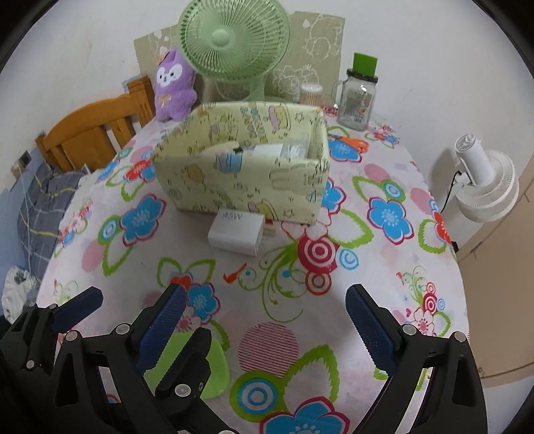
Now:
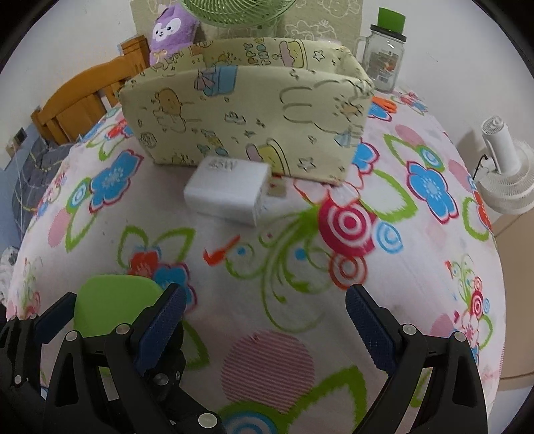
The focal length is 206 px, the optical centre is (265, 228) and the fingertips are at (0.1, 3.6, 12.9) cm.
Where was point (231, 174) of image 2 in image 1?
[239, 222]
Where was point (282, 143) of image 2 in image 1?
[271, 201]
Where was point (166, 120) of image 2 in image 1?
[191, 183]
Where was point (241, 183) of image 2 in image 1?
[246, 229]
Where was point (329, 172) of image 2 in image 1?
[305, 217]
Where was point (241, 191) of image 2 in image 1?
[246, 234]
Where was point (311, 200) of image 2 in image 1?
[293, 237]
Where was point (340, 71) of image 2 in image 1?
[314, 134]
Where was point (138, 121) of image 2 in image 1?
[168, 180]
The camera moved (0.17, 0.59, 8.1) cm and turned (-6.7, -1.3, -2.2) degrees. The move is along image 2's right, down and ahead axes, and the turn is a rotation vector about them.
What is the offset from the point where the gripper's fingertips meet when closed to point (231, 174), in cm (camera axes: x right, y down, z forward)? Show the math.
In image 1: (239, 222)
Lens distortion: too large to triangulate
Estimated depth ~ 14.6 cm
Right of the camera ~ -2.5 cm
Down from the camera ~ -4.0 cm
From the fingertips = (right, down, depth) - fingertips = (-2.5, -4.0, 14.6) - (0.1, 3.6, 12.9) = (-2.6, -7.6, 1.7) cm
Between the fingers? no
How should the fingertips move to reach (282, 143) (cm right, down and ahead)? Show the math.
In image 1: (271, 201)
Lens distortion: too large to triangulate
Estimated depth ~ 13.7 cm
Right of the camera ~ 1.2 cm
Down from the camera ~ -6.0 cm
From the fingertips = (right, down, depth) - fingertips = (1.2, -6.0, 13.7) - (0.1, 3.6, 12.9) = (1.1, -9.6, 0.8) cm
Between the fingers? no
